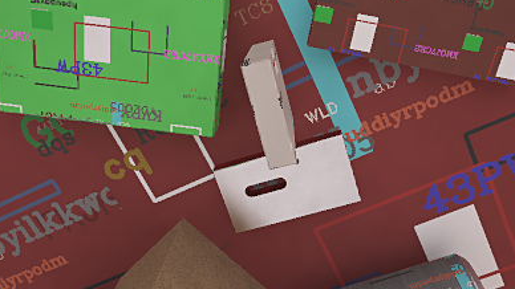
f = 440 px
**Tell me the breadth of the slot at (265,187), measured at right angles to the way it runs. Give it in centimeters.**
0.9

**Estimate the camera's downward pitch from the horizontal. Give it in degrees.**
70

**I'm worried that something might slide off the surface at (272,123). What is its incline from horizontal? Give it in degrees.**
0

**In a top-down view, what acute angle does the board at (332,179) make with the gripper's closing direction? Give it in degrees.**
18

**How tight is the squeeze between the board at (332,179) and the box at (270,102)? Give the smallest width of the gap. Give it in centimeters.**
1.8

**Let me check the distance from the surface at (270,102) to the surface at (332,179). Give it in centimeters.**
11.1

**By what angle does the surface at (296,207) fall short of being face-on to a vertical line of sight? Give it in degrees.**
0

